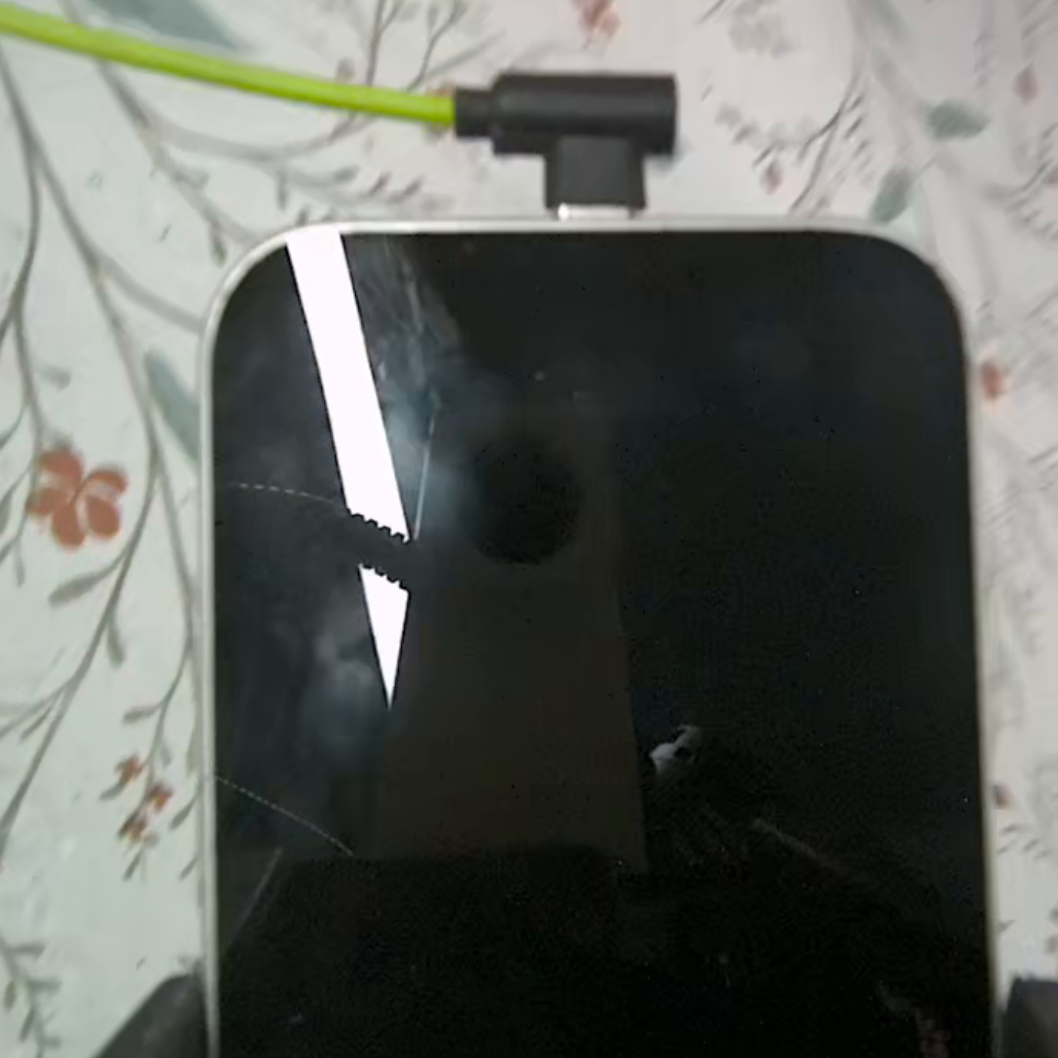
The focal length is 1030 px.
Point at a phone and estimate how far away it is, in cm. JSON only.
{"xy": [602, 960], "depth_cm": 8.6}
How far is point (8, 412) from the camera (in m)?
0.17
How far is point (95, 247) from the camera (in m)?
0.18
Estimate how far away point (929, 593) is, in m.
0.09
